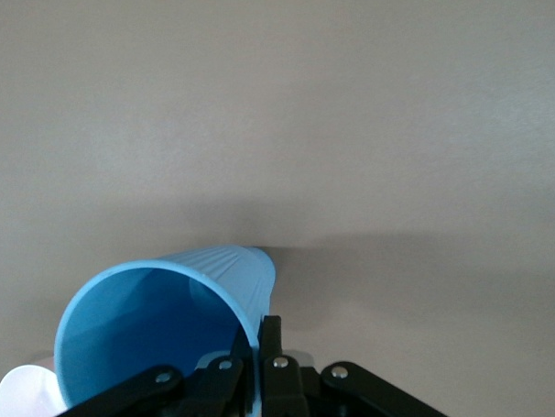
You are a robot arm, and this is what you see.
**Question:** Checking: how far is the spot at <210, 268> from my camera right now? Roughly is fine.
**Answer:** The depth is 16cm.

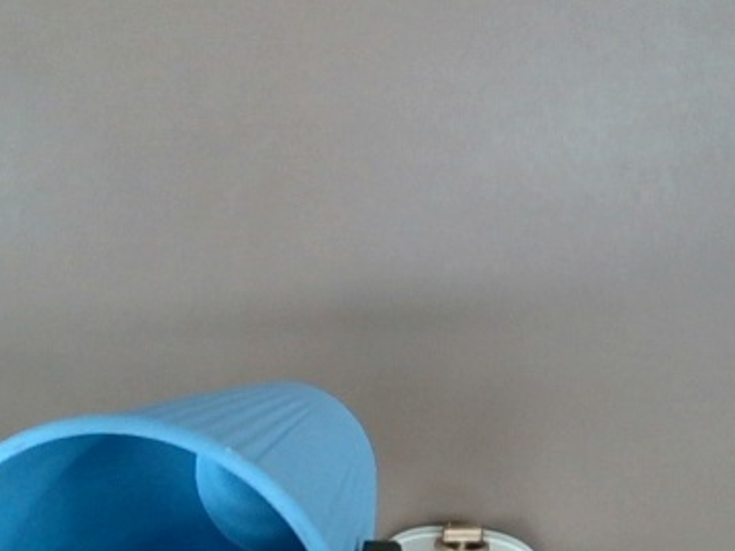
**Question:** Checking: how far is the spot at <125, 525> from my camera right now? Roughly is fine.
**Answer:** The depth is 20cm.

